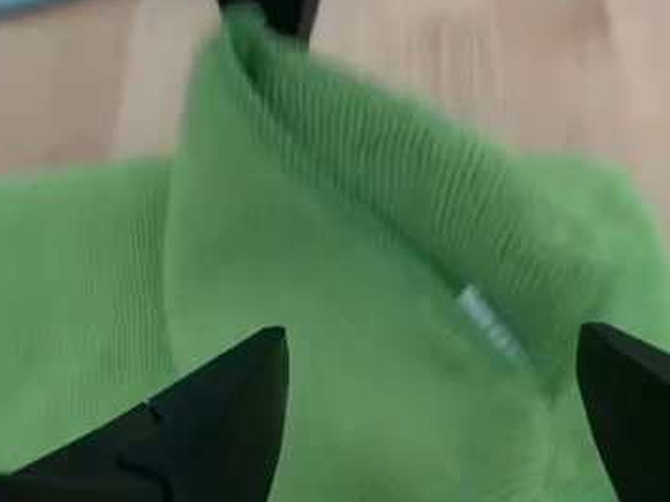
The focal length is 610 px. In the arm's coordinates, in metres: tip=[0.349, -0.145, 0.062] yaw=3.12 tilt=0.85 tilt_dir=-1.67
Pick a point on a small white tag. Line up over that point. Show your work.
Small white tag: pixel (472, 301)
Going straight down, the gripper lands at: (404, 395)
Offset right in the picture ≈ 0.014 m
Offset up in the picture ≈ 0.018 m
Picture right, in the arm's axes = (cos(yaw), sin(yaw)) = (cos(3.12), sin(3.12)) = (-1.000, 0.022)
Picture up, in the arm's axes = (-sin(yaw), cos(yaw)) = (-0.022, -1.000)
Move = offset right × picture right + offset up × picture up = 0.014 × (-1.000, 0.022) + 0.018 × (-0.022, -1.000) = (-0.014, -0.018) m
Target = tip + move = (0.349, -0.145) + (-0.014, -0.018) = (0.335, -0.163) m
Distance to move = √((-0.014)² + (-0.018)²) = 0.023 m
Lined up before the move (within 0.02 m)? 0.023 ≥ 0.02, so no
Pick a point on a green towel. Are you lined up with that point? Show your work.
Green towel: pixel (61, 285)
Going straight down, the gripper lands at: (404, 395)
Offset right in the picture ≈ -0.091 m
Offset up in the picture ≈ 0.033 m
Picture right, in the arm's axes = (cos(yaw), sin(yaw)) = (cos(3.12), sin(3.12)) = (-1.000, 0.022)
Picture up, in the arm's axes = (-sin(yaw), cos(yaw)) = (-0.022, -1.000)
Move = offset right × picture right + offset up × picture up = -0.091 × (-1.000, 0.022) + 0.033 × (-0.022, -1.000) = (0.090, -0.035) m
Target = tip + move = (0.349, -0.145) + (0.090, -0.035) = (0.439, -0.180) m
Distance to move = √(0.090² + (-0.035)²) = 0.097 m
Lined up (within 0.02 m)? 0.097 ≥ 0.02, so no
